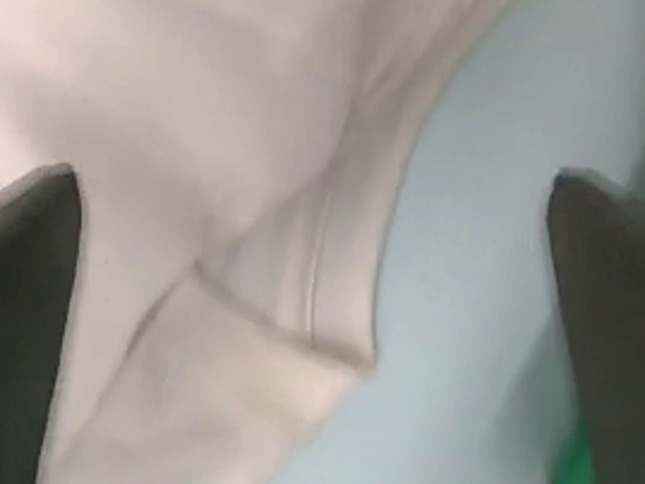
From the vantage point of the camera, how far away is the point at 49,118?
30.2 centimetres

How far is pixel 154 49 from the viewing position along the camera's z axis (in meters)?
0.30

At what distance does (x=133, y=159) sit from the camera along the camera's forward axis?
30.1 centimetres

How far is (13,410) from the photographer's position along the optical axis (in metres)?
0.12

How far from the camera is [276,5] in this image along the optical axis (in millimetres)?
300

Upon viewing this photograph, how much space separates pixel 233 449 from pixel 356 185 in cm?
9.4

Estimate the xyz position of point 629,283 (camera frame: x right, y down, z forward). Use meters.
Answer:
(0.036, 0.004, 0.109)

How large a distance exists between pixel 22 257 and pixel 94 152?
0.20 meters

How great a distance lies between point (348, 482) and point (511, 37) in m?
0.15

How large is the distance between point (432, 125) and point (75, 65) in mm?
117

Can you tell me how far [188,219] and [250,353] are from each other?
0.155 ft

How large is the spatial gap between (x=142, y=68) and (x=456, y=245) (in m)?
0.12

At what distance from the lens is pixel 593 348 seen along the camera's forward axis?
121 mm

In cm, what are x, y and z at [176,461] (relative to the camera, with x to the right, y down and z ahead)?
(-4.5, 6.9, 31.0)

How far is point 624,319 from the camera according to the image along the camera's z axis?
0.360 feet

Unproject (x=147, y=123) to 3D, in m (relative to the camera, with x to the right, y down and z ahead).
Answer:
(-0.054, -0.040, 0.301)

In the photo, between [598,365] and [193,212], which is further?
[193,212]

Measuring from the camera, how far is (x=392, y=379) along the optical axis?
12.26 inches

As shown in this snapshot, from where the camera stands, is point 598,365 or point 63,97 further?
point 63,97

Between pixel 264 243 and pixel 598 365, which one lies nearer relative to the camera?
pixel 598 365

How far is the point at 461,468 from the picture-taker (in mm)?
316
